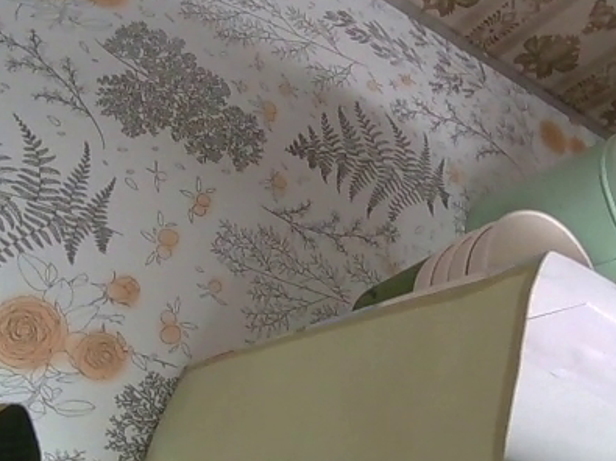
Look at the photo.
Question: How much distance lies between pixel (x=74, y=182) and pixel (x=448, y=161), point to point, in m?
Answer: Straight line: 0.319 m.

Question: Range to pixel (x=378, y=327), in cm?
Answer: Estimated at 20.0 cm.

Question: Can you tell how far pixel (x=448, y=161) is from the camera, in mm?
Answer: It's roughly 541 mm from the lens.

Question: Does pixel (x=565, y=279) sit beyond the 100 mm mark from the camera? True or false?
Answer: True.

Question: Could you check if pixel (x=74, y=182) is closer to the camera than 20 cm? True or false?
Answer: False.

